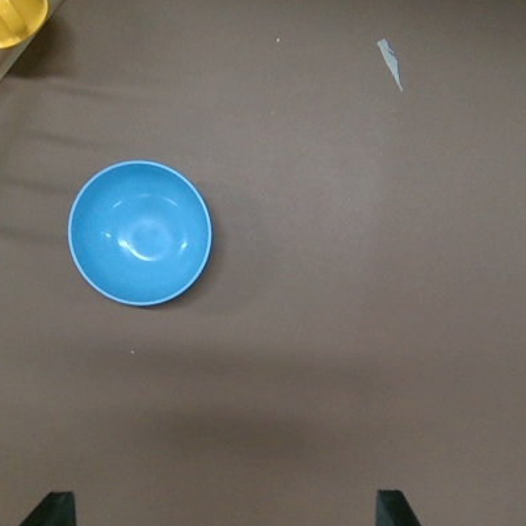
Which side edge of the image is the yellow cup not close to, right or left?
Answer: right
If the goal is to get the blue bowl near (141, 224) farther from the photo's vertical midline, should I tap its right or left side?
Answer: right
